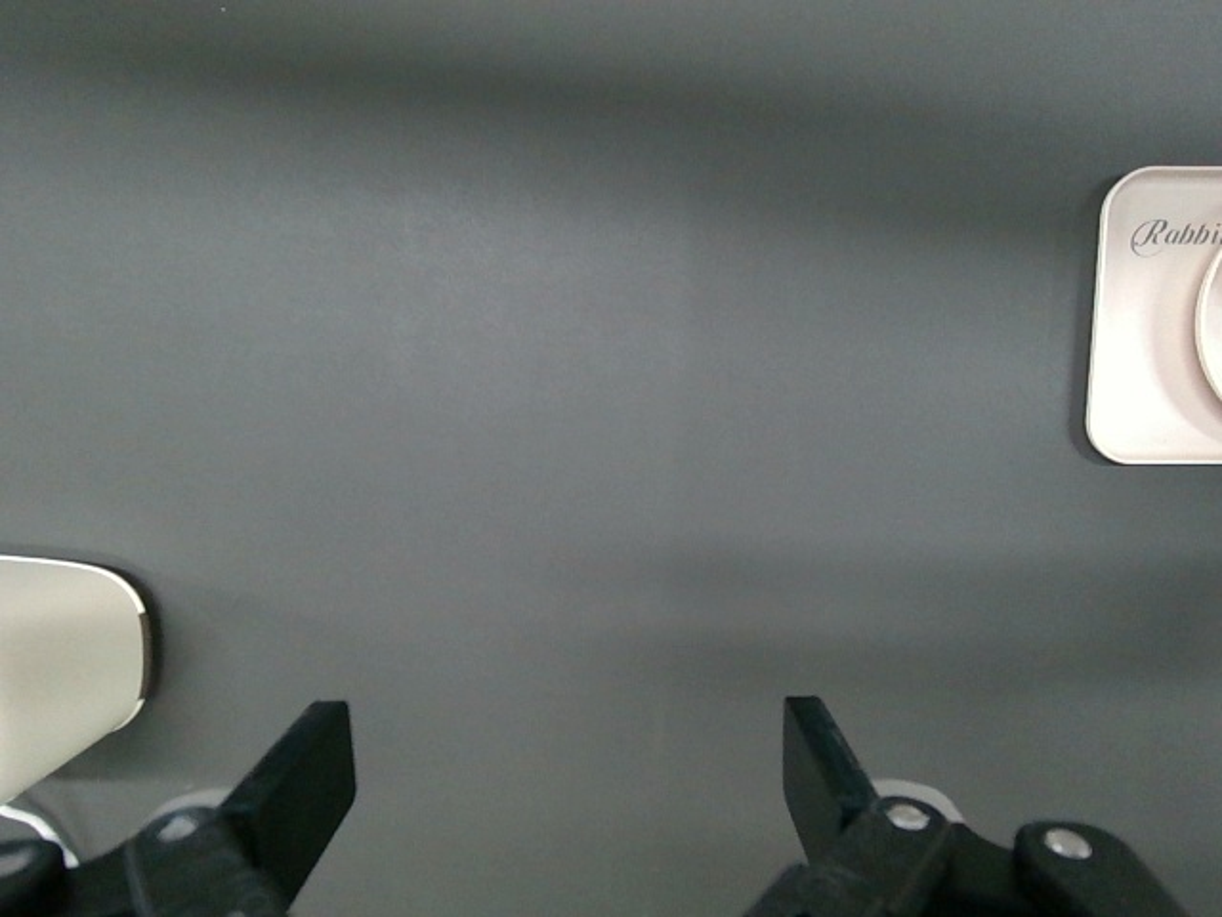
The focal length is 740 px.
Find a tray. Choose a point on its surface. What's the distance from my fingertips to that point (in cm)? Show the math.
Where the fingertips would meet: at (570, 746), depth ≈ 16.4 cm
Tray: at (1146, 381), depth ≈ 56.8 cm
Ahead = object depth − fingertip depth = 56.8 − 16.4 = 40.4 cm
Right of the fingertips ≈ 42.0 cm
Down from the fingertips ≈ -12.8 cm
Distance = √(ahead² + right² + down²) = √(40.4² + 42.0² + (-12.8)²) = 59.7 cm
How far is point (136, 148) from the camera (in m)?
0.544
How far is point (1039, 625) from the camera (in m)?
0.590
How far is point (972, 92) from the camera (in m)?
0.544
